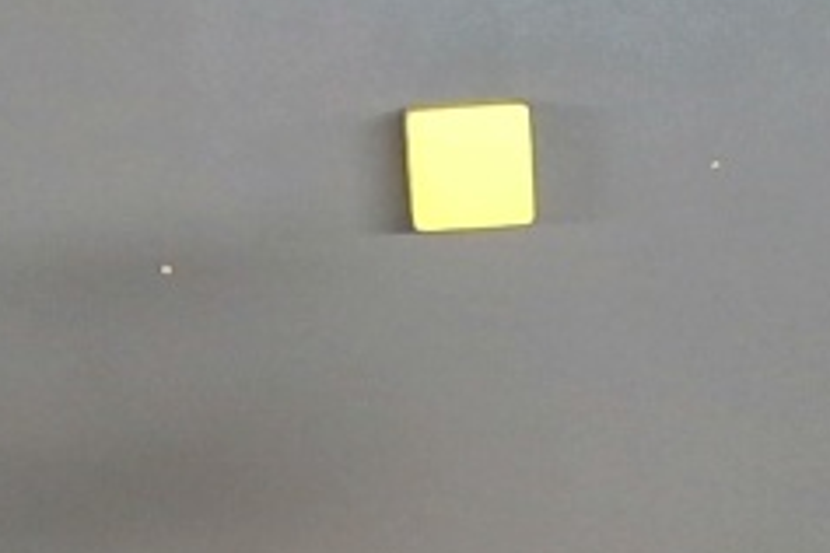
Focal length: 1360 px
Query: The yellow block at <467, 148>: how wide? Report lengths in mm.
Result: 50
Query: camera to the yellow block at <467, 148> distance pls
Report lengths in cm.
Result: 55.5
